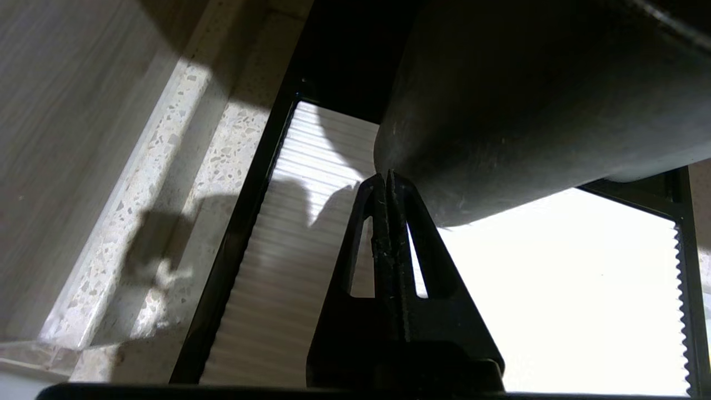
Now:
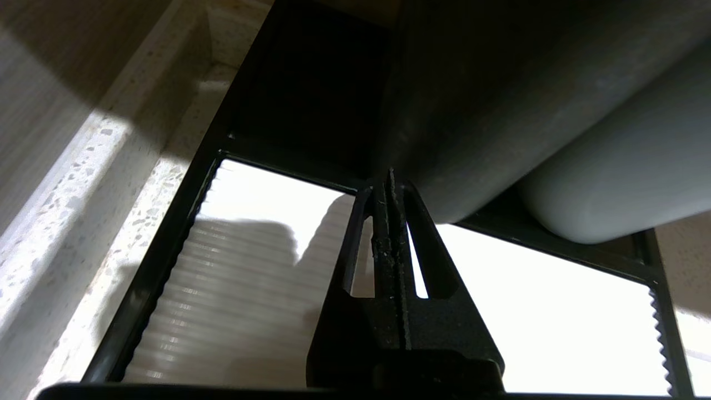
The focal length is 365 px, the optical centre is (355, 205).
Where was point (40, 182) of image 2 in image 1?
[146, 121]
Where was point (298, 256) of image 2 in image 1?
hidden
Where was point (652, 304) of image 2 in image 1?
[672, 240]
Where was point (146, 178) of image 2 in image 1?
[219, 121]
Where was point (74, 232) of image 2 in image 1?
[175, 164]
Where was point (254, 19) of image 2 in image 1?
out of view
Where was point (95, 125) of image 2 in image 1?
[182, 72]
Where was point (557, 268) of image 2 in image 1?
[587, 205]
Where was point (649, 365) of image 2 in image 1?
[662, 290]
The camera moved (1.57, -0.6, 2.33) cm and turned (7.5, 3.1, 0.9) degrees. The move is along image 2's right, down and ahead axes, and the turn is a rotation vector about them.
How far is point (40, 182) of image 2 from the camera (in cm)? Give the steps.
In image 1: (146, 121)
Lens distortion: small
Corrected for the turn = (146, 121) rotated by (-7.5, -3.1, -0.9) degrees = (123, 172)
Disparity in x = 123 - 40 = 83 px
Pixels from centre = 123 - 355 = -232 px
Depth = (focal length * move right - pixels from centre * move ahead) / disparity = (365 * 1.57 - (-232) * 2.33) / 83 = (573.05 - (-540.56)) / 83 = 1113.61 / 83 = 13.4 cm
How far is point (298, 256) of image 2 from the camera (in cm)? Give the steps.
In image 1: hidden, so can't triangulate
Estimated depth ≈ 13.8 cm
